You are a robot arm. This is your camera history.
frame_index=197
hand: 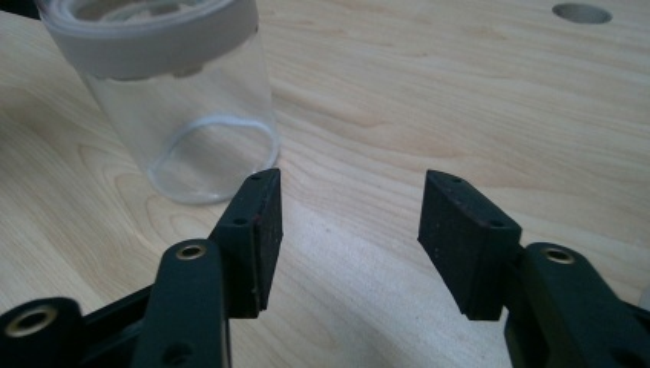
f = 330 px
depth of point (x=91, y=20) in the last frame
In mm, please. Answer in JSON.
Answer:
{"answer_mm": 137}
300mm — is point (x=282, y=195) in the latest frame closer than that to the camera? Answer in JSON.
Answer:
{"answer": true}
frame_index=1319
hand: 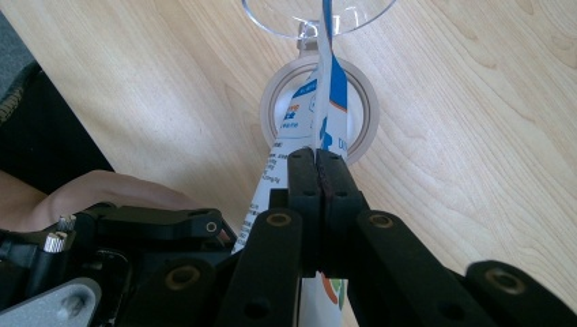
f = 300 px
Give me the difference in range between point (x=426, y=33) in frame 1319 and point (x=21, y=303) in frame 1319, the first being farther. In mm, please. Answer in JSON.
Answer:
{"answer_mm": 193}
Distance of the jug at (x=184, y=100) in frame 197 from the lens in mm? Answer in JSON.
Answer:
{"answer_mm": 130}
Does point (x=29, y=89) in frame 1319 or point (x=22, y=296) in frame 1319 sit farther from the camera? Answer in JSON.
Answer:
{"answer": "point (x=29, y=89) in frame 1319"}
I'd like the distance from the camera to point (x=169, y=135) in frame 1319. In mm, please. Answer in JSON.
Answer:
{"answer_mm": 290}
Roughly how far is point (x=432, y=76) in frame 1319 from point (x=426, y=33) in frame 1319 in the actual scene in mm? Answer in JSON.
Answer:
{"answer_mm": 42}
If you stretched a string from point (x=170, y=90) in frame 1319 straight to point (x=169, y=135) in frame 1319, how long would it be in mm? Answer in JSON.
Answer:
{"answer_mm": 44}
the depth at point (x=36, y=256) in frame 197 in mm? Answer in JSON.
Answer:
{"answer_mm": 159}
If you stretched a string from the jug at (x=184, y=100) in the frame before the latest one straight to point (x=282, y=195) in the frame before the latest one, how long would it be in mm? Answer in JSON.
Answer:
{"answer_mm": 70}
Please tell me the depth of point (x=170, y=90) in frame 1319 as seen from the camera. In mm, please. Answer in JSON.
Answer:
{"answer_mm": 288}
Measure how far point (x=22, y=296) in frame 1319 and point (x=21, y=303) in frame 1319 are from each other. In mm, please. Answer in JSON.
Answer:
{"answer_mm": 11}
